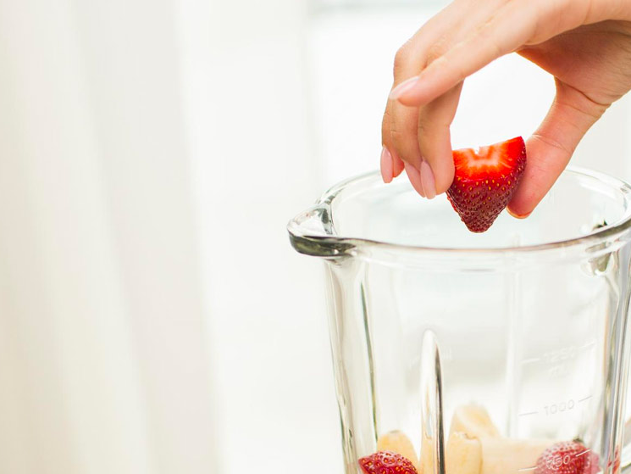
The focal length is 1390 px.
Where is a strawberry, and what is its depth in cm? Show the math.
Position in the image: (485, 181)
Endpoints: (463, 222), (518, 136)
Size in the image = √((518 - 463)² + (222 - 136)²) = 102 px
Real size ≈ 4.5 cm
Distance = focal length × real size / size in the image = 1390 × 4.5 / 102 = 61.3 cm
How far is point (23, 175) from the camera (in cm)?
98.1
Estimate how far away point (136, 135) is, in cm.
99.3
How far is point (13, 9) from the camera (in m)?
0.944
